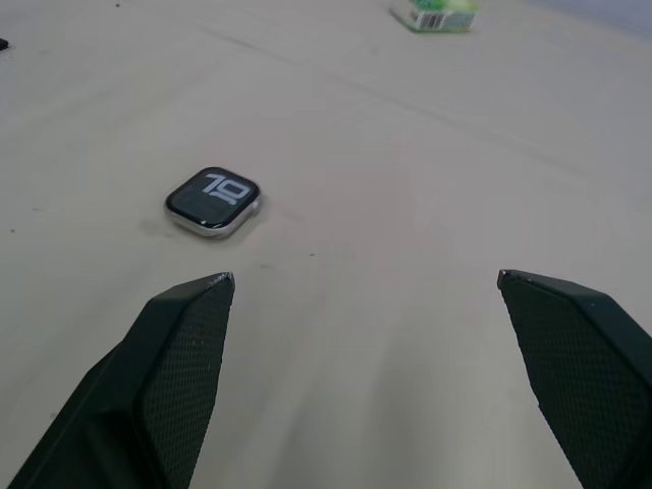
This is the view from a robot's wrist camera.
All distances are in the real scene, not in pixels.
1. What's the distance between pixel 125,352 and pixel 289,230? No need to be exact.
145 millimetres
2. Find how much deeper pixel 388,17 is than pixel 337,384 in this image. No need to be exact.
287 millimetres
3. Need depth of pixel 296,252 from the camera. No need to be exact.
197 millimetres
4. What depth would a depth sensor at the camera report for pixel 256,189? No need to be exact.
200 millimetres
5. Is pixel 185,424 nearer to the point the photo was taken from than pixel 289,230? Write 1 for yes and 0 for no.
1
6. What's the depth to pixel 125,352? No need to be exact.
63 millimetres
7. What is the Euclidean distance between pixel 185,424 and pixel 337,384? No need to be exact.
89 millimetres
